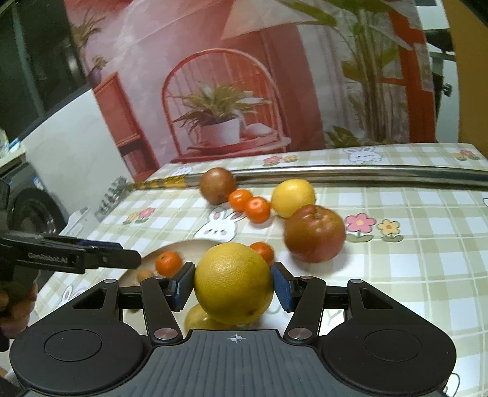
How wide should I open the fingers to get around the big lemon at (232, 277)? Measure in cm.
4.5 centimeters
How much distance lies between the round beige plate at (190, 250) and the big lemon at (232, 277), point to point? Measure in cm.
19.0 centimeters
I want to know how far the big lemon at (232, 277) is from the camera. Measure in cm.
11.8 centimeters
